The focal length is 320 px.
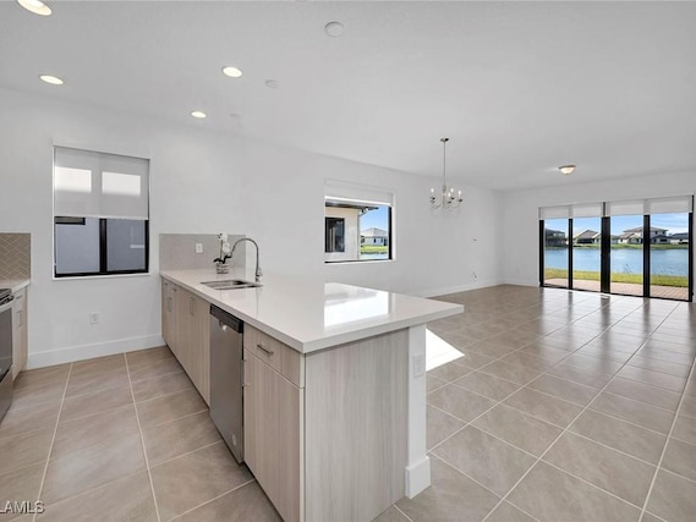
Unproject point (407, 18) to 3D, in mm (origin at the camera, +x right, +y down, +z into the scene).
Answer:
(398, -1609, 2141)

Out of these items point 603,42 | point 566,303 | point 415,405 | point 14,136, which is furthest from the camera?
point 566,303

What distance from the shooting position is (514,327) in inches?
186

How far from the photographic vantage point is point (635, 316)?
5396 millimetres

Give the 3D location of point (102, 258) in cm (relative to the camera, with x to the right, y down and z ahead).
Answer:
(-275, -3, 364)

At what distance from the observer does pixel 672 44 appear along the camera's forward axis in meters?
2.38

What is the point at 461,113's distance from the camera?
3660mm

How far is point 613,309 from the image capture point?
5872mm

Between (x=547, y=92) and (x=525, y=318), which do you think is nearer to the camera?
(x=547, y=92)

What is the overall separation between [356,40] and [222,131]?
2.48 meters

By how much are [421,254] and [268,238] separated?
3613 millimetres

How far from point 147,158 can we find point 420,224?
5075 millimetres

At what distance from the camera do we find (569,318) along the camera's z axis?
5228 mm

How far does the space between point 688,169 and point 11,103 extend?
1044 centimetres

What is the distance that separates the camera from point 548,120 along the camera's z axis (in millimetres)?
3850

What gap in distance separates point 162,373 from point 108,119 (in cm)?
276

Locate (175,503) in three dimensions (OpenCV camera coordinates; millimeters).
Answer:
(-840, 1180, 1581)

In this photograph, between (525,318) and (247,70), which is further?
(525,318)

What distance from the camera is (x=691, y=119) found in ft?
12.4

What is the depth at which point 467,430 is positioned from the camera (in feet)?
7.15

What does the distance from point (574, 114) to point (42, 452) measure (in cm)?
551

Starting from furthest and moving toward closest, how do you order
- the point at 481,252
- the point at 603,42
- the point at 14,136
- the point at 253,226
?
1. the point at 481,252
2. the point at 253,226
3. the point at 14,136
4. the point at 603,42

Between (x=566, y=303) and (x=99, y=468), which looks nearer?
(x=99, y=468)
